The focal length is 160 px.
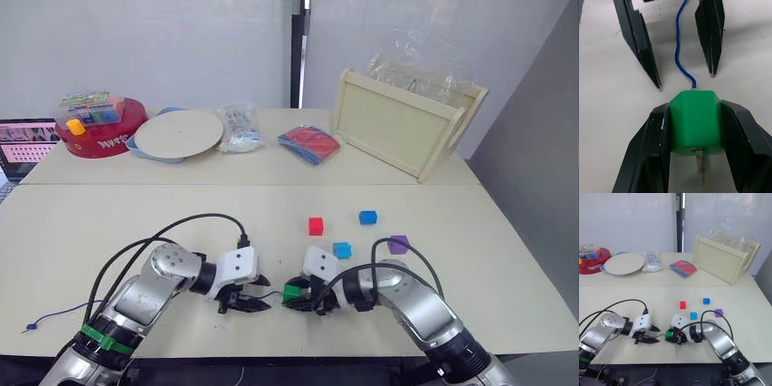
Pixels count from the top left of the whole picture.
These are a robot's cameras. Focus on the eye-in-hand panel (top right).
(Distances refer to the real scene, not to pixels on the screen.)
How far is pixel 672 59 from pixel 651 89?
0.03m

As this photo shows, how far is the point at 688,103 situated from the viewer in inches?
3.10

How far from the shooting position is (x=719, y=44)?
10.8 cm

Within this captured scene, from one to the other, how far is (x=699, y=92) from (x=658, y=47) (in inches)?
2.98

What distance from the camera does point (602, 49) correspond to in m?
0.15

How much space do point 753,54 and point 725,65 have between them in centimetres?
2.6

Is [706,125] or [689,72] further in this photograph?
[689,72]

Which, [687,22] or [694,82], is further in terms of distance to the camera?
[687,22]

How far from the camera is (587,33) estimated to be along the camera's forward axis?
0.16m

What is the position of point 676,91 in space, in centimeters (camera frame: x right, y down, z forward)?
(0.0, -0.4, 11.7)

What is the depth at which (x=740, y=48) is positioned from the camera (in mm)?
130

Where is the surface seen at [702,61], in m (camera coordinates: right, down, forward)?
(0.022, -0.028, 0.127)

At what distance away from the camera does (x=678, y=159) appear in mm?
93

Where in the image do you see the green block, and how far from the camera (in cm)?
[694,120], 7.5 cm

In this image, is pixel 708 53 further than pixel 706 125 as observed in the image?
Yes

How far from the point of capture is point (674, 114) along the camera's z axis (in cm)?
8.3

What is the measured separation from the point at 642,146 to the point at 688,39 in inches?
4.28

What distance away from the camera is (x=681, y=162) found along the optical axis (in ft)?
0.30
